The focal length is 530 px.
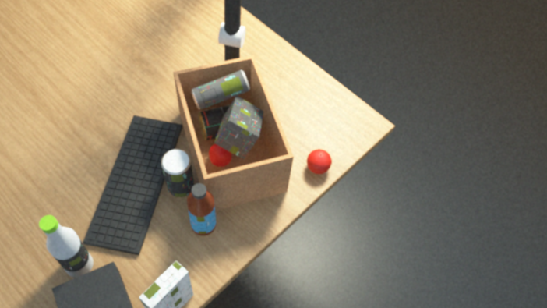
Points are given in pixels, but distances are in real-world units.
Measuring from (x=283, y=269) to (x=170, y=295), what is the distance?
1082 mm

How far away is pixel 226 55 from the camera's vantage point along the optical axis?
1368 millimetres

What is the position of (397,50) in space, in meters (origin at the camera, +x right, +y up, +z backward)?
(0.630, 0.529, -2.694)

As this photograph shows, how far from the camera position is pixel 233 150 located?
1199mm

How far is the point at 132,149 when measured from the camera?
4.324ft

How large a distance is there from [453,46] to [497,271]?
1199 mm

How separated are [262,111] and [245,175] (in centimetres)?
20.1

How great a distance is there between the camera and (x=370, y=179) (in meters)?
2.296

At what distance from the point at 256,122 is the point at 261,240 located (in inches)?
10.78

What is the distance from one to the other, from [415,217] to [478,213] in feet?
0.913

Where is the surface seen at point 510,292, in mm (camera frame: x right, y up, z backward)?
(931, -541, -2075)

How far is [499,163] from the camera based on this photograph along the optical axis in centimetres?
237.9

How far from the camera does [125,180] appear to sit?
127.0 cm

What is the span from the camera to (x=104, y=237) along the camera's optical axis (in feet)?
3.916

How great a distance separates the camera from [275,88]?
1461 mm

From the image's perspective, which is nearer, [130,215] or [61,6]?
[130,215]

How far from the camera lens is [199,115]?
131.7 centimetres

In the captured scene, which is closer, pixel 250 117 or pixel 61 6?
pixel 250 117

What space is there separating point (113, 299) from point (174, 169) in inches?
11.71

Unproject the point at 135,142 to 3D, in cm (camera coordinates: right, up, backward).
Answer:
(-34.5, 2.9, -132.6)
